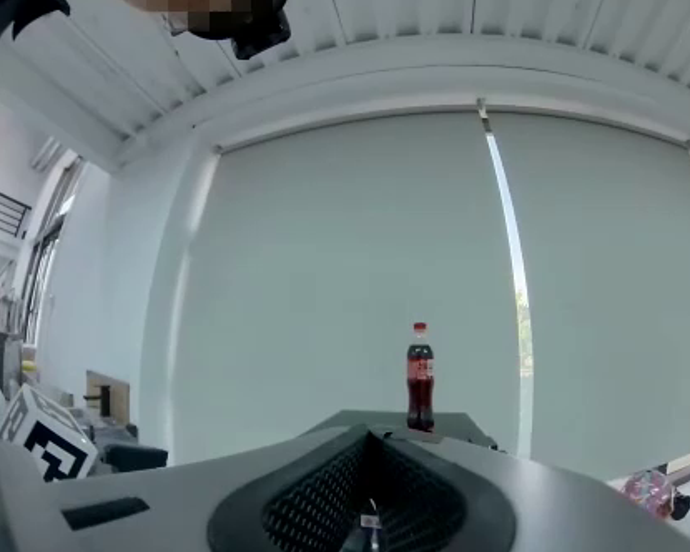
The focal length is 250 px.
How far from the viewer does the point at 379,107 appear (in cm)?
128.9

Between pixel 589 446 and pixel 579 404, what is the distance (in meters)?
0.193

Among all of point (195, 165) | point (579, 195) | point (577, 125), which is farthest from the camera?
point (195, 165)

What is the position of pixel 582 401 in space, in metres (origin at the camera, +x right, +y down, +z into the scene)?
(0.925, 0.477, 0.655)

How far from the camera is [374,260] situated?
107.2 centimetres

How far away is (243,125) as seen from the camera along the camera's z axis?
58.27 inches

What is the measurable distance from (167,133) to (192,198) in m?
0.697

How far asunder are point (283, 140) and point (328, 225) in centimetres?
73.6

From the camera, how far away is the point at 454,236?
1008 mm

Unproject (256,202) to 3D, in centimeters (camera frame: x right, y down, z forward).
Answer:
(-49.2, -41.4, 136.9)

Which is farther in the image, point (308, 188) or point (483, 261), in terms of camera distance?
point (308, 188)

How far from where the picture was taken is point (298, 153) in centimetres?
140.3

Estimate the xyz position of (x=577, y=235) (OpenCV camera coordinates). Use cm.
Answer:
(102.4, -21.0, 85.0)

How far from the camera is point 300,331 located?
1.068 meters

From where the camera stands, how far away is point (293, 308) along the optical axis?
3.637ft

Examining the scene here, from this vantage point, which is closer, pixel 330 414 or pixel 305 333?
pixel 330 414

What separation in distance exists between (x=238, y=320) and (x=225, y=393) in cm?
35.9

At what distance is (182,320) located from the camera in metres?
1.284

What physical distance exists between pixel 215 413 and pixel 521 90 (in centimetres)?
232.7

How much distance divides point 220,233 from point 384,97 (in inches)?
46.80

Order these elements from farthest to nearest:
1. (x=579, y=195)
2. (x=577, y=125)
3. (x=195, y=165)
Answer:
(x=195, y=165)
(x=577, y=125)
(x=579, y=195)

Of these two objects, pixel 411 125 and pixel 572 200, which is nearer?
pixel 572 200

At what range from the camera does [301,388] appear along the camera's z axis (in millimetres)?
990
